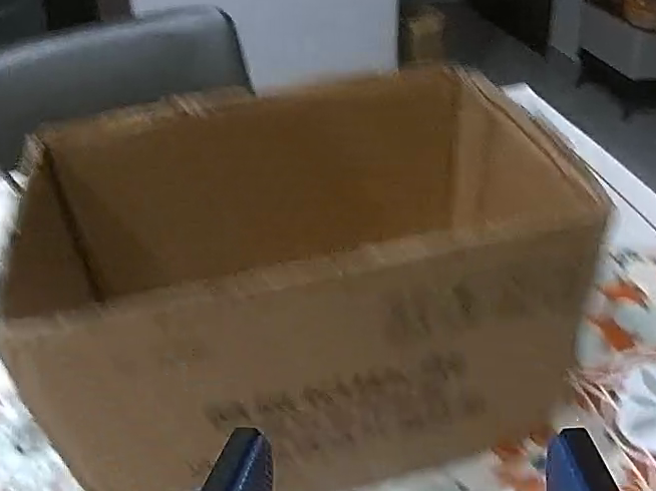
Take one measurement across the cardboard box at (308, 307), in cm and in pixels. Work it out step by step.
Real size: about 19.9 cm
Opposite edges: (268, 96), (343, 489)
Size in pixels = sqrt((343 - 268)^2 + (489 - 96)^2) = 400 px
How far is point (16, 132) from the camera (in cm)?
55.0
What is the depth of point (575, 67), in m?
2.543
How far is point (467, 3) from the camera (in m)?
3.408
